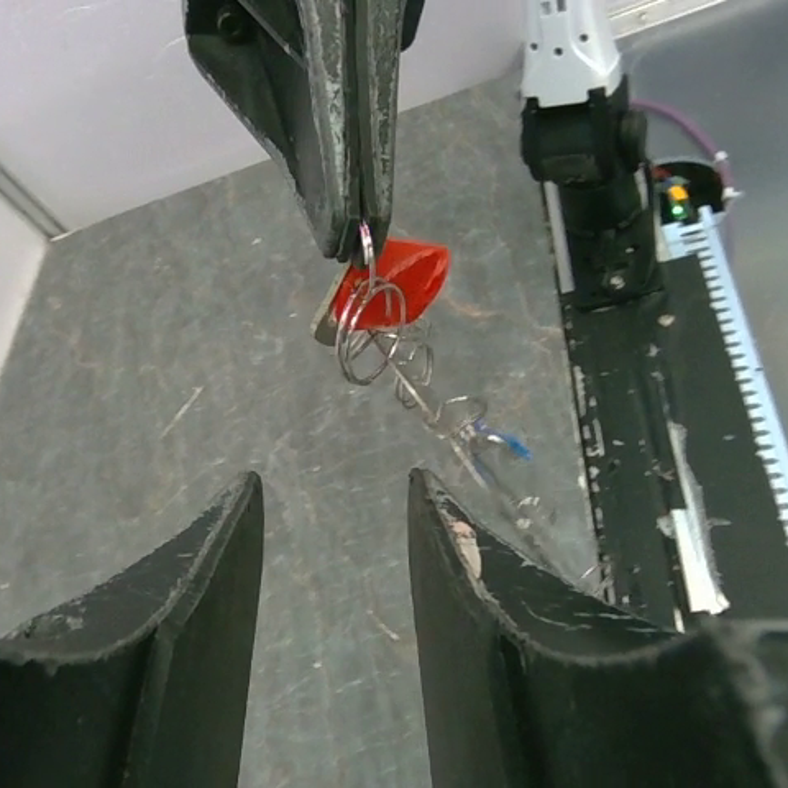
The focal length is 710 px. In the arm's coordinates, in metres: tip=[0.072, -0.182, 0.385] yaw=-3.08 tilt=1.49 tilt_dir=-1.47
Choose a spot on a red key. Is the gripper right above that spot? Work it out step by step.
Red key: at (399, 276)
Where the gripper would land: (608, 738)
Offset right in the image ≈ 0.023 m, ignoring height (the point only appears left of the landing spot because of the viewpoint)
Offset up in the image ≈ 0.037 m
Image right, in the arm's axes = (cos(yaw), sin(yaw)) = (cos(-3.08), sin(-3.08)) = (-0.998, -0.062)
Image up, in the arm's axes = (-sin(yaw), cos(yaw)) = (0.062, -0.998)
Move = offset right × image right + offset up × image up = 0.023 × (-0.998, -0.062) + 0.037 × (0.062, -0.998) = (-0.021, -0.038) m
Goal = tip + move = (0.072, -0.182) + (-0.021, -0.038) = (0.051, -0.220) m
Length of the move = √((-0.021)² + (-0.038)²) = 0.043 m
Lined up (within 0.02 m)? 0.043 ≥ 0.02, so no
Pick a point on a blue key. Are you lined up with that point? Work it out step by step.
Blue key: at (504, 439)
Where the gripper would land: (608, 738)
Offset right in the image ≈ -0.034 m
Offset up in the image ≈ 0.222 m
Image right, in the arm's axes = (cos(yaw), sin(yaw)) = (cos(-3.08), sin(-3.08)) = (-0.998, -0.062)
Image up, in the arm's axes = (-sin(yaw), cos(yaw)) = (0.062, -0.998)
Move = offset right × image right + offset up × image up = -0.034 × (-0.998, -0.062) + 0.222 × (0.062, -0.998) = (0.048, -0.219) m
Goal = tip + move = (0.072, -0.182) + (0.048, -0.219) = (0.120, -0.401) m
Length of the move = √(0.048² + (-0.219)²) = 0.224 m
Lined up (within 0.02 m)? 0.224 ≥ 0.02, so no
